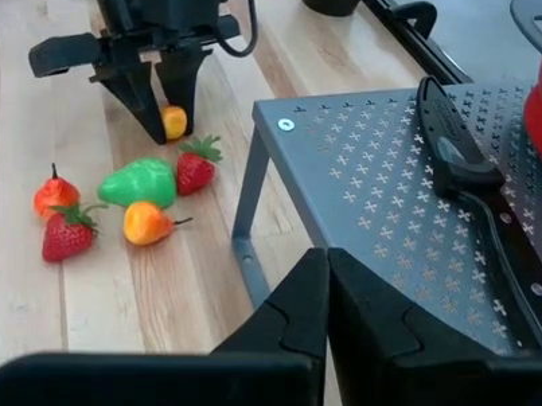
* **shallower of the surface at 26,338 and the surface at 256,288:** the surface at 26,338
* **the surface at 335,16 z-depth:** 623 mm
* **depth to the surface at 11,218:** 328 mm
* **line length the surface at 386,34 to the surface at 335,16:** 78 mm
* **the surface at 256,288 distance from the surface at 26,338:** 150 mm
